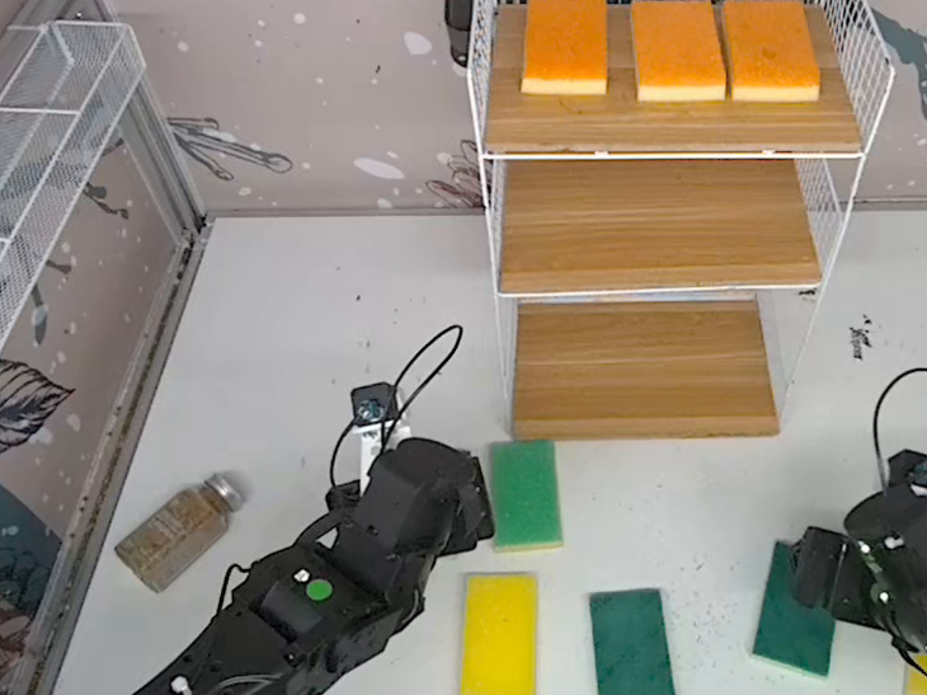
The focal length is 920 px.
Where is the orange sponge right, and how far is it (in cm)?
(771, 55), 74.7 cm
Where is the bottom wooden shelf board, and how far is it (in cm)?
(583, 371), 106.0 cm
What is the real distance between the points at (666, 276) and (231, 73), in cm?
61.7
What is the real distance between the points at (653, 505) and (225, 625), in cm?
50.9
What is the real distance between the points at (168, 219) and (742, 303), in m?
0.77
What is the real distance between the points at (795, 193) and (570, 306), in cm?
32.7
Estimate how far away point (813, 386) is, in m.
1.06
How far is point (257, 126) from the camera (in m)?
1.17
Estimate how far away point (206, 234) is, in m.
1.24
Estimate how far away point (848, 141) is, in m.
0.71
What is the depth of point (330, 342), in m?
1.10
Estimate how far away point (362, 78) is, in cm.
112.5
